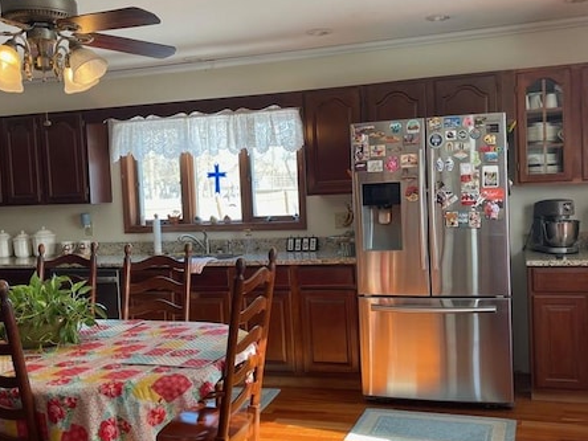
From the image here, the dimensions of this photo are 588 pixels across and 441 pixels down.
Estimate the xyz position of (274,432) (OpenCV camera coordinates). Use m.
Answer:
(-0.11, 1.19, 3.26)

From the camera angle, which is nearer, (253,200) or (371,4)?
(371,4)

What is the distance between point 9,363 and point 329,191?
2.43m

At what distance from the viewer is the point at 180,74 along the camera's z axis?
463 cm

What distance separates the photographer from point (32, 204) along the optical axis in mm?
4779

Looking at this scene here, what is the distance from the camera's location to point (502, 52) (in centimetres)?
393

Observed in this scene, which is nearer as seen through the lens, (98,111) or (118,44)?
(118,44)

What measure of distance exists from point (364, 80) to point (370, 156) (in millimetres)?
976

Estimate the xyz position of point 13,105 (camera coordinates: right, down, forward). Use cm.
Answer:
(-244, -100, 507)

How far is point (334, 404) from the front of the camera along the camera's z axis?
365cm

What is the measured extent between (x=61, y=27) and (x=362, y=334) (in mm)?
2392

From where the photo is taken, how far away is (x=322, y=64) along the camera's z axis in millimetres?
4299

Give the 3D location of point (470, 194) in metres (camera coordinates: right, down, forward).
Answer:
(1.02, -0.15, 3.33)

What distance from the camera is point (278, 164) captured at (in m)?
4.50

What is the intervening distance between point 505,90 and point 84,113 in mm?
3135

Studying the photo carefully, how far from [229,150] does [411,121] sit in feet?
5.09

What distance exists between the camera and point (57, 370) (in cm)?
201

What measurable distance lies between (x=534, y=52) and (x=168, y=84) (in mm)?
2743

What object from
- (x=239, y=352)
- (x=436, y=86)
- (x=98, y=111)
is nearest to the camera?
(x=239, y=352)

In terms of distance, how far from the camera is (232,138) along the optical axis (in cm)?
439

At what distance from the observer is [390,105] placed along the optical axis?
391 centimetres

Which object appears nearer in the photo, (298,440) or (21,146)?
(298,440)

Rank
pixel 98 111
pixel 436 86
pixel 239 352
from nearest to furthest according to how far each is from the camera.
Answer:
pixel 239 352, pixel 436 86, pixel 98 111
